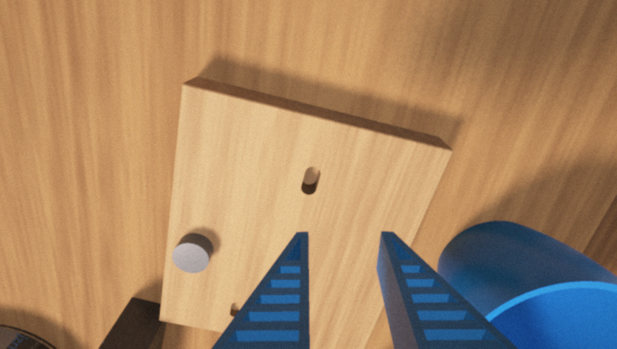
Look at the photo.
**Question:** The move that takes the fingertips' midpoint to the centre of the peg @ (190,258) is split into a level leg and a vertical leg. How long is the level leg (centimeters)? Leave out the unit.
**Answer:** 7.5

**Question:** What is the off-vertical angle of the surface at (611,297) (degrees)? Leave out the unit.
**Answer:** 7

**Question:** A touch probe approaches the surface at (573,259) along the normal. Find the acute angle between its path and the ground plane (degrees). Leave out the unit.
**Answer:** 5

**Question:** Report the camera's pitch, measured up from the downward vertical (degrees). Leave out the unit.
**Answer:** 24

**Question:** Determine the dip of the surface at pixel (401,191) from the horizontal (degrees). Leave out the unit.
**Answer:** 0

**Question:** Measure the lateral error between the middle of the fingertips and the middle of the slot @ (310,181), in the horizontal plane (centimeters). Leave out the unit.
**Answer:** 1.1

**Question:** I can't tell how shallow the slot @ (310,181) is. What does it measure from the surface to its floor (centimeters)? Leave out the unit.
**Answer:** 1.0

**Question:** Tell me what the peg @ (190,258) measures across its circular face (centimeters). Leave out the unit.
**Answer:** 1.7

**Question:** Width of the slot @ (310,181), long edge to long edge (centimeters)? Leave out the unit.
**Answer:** 0.7

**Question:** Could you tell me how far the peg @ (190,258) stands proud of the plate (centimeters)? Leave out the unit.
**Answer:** 0.8

